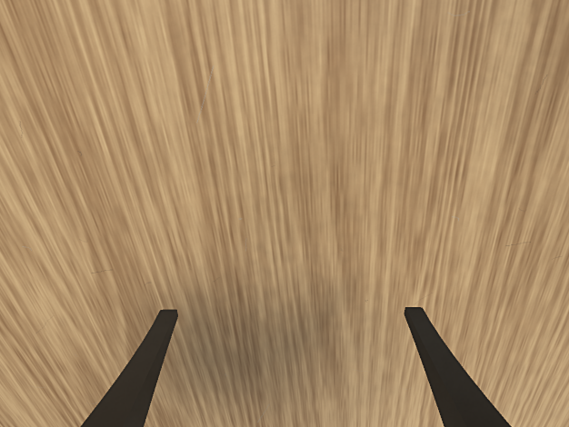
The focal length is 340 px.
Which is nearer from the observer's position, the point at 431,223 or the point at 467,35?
the point at 467,35

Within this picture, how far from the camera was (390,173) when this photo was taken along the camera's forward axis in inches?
5.86

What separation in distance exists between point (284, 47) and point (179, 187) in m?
0.073

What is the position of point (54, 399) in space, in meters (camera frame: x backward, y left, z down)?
(-0.225, 0.153, 0.124)

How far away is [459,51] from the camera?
4.96 inches

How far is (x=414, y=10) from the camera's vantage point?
0.393ft

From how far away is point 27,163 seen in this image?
0.480ft

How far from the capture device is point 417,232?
163 millimetres

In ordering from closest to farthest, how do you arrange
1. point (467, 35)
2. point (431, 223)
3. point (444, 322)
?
point (467, 35) < point (431, 223) < point (444, 322)

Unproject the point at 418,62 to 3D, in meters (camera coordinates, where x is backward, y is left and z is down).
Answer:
(-0.128, -0.050, -0.057)

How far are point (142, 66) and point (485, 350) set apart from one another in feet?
0.762

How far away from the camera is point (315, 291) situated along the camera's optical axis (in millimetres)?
180

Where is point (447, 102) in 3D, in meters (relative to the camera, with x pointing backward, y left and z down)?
(-0.135, -0.064, -0.044)

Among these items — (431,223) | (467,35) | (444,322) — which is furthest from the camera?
(444,322)

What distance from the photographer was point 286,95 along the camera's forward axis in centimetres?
13.3

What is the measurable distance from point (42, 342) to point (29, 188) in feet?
0.337

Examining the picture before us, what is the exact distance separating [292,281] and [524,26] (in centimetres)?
14.2

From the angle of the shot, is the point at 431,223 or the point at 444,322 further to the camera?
the point at 444,322

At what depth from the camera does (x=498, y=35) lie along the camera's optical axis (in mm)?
124

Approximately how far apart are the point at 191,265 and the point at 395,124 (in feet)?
0.384

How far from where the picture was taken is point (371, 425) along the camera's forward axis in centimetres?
23.8

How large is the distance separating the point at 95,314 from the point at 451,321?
7.82 inches
